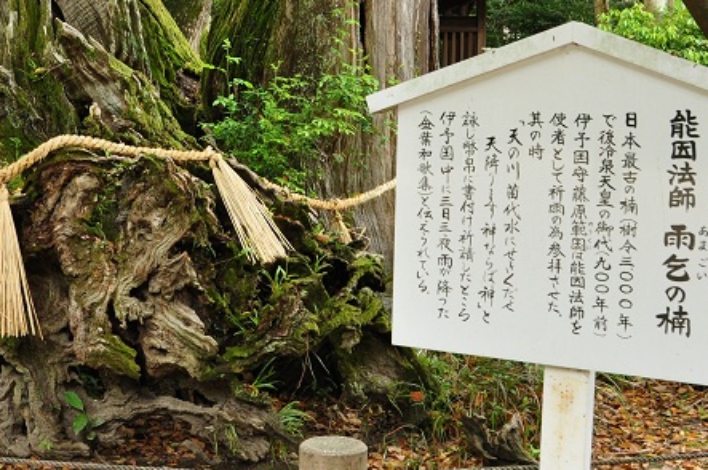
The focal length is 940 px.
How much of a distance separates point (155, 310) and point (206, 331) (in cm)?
28

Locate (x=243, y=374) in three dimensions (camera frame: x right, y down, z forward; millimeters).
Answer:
(-535, 672, 4521)

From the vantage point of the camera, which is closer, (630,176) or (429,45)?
(630,176)

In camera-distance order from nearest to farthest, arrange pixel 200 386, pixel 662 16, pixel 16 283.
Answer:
1. pixel 16 283
2. pixel 200 386
3. pixel 662 16

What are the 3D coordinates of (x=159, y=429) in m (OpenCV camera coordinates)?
(-0.96, 0.95, 4.57)

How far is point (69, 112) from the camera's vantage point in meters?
4.45

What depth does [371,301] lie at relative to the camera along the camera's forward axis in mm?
4550

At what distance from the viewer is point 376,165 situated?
5596mm

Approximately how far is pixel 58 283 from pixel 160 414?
77cm

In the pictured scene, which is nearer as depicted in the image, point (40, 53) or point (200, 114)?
point (40, 53)

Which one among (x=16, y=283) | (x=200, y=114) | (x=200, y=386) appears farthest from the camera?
(x=200, y=114)

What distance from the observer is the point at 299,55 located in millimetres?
5587

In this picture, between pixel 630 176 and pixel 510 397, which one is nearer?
pixel 630 176

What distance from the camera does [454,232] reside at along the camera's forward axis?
8.67 ft

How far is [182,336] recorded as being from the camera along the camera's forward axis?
4090 mm

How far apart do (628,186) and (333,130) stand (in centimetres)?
268

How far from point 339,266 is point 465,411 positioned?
0.93m

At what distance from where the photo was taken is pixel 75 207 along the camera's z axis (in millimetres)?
3977

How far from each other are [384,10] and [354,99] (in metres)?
0.92

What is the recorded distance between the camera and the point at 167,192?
4.09 m

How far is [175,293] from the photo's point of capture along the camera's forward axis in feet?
13.7

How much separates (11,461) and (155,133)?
2.07 meters

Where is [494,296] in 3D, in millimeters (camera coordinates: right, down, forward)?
(369, 162, 2578)
